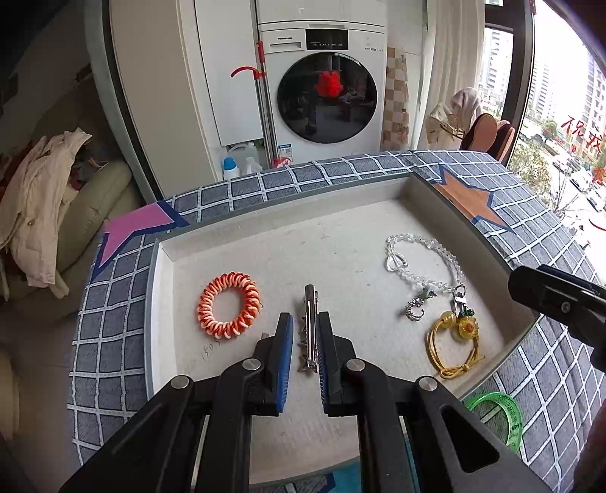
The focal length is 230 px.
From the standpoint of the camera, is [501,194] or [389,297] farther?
[501,194]

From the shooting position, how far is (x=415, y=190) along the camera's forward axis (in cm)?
24.5

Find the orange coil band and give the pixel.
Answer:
[228,305]

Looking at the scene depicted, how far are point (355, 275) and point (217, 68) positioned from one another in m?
1.110

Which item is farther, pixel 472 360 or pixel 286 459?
pixel 472 360

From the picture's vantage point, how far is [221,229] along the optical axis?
8.38 inches

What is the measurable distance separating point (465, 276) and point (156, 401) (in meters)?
0.242

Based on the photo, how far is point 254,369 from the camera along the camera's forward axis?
0.246 ft

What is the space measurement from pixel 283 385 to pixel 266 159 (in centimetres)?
119.4

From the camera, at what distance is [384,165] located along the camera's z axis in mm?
314

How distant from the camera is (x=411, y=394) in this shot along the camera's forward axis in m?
0.066

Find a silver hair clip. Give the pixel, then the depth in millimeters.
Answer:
[310,322], 161 millimeters

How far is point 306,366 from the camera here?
14.6 centimetres

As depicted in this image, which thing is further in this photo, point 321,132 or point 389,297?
point 321,132

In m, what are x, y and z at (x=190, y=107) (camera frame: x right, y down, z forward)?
(-0.402, -0.528, 0.617)

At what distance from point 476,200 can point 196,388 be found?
1.206 ft

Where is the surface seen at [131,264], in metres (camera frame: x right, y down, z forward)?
(-0.211, 0.006, 0.226)

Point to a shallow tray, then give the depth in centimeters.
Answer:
[163, 303], 17.2 centimeters

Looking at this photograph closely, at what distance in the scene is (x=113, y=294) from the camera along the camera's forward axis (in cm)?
20.0

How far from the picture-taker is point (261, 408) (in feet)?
0.211
